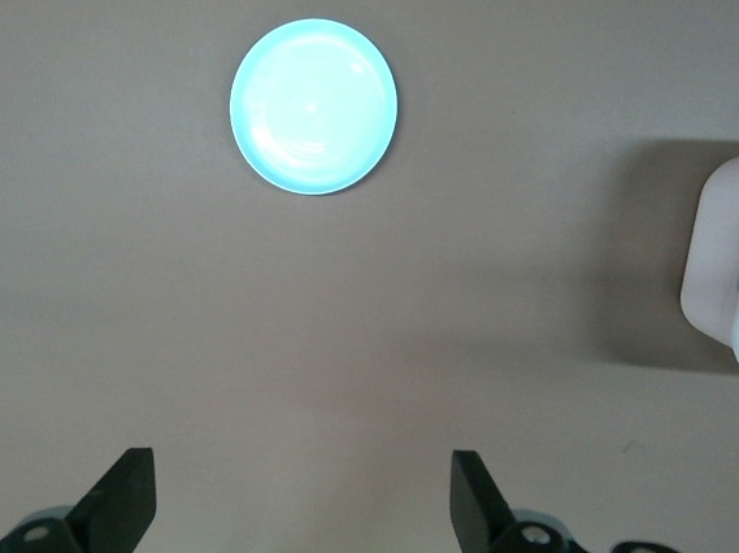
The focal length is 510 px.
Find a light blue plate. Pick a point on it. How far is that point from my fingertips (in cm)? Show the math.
Where the fingertips would meet: at (302, 478), depth ≈ 16.4 cm
Light blue plate: at (313, 88), depth ≈ 55.8 cm
Ahead = object depth - fingertip depth = 55.8 - 16.4 = 39.4 cm
Right of the fingertips ≈ -1.2 cm
Down from the fingertips ≈ -28.4 cm
Straight-line distance = sqrt(ahead^2 + right^2 + down^2) = sqrt(39.4^2 + (-1.2)^2 + (-28.4)^2) = 48.6 cm
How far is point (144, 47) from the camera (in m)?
0.572
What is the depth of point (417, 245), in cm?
58.6
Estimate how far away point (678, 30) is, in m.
0.520
